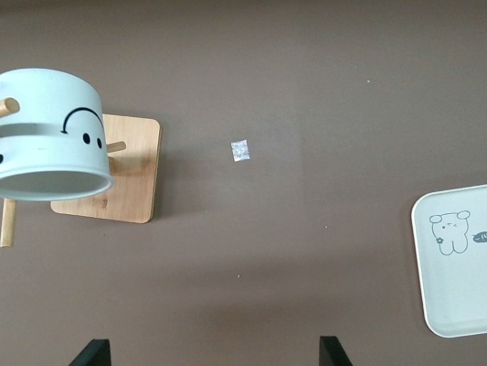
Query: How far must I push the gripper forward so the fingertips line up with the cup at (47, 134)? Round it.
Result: 11 centimetres
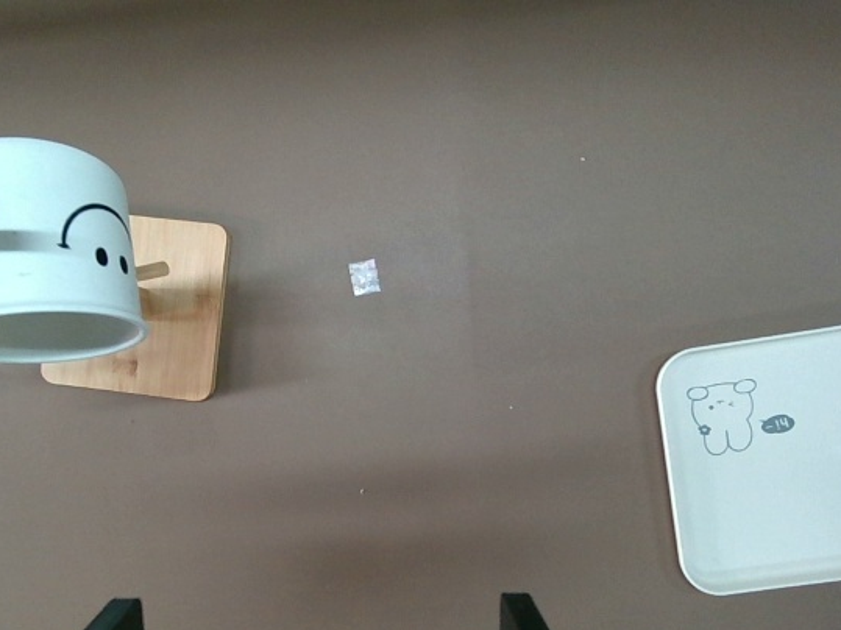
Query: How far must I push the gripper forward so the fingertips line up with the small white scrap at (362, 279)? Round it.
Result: 39 centimetres
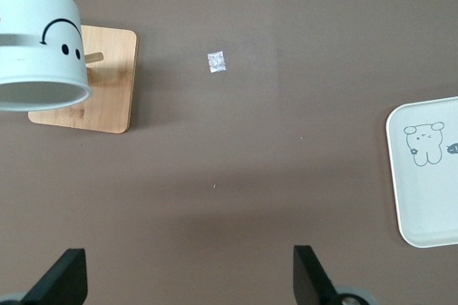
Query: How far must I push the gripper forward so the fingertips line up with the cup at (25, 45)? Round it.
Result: 11 centimetres
